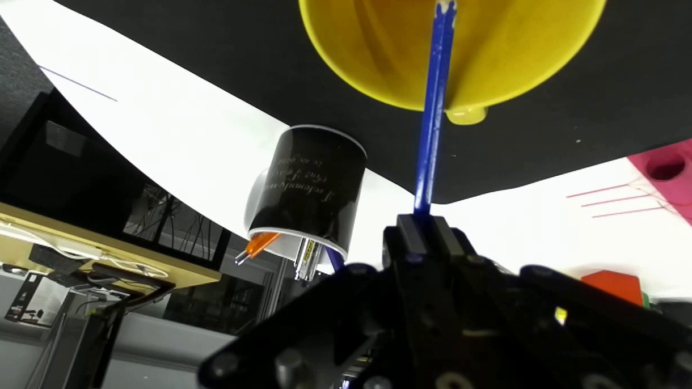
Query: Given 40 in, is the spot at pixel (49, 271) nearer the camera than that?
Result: no
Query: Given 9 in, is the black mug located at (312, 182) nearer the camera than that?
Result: no
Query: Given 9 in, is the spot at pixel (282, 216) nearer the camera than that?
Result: no
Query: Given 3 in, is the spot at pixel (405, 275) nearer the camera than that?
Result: no
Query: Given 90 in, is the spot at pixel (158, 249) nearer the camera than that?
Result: yes
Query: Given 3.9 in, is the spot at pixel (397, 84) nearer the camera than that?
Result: no
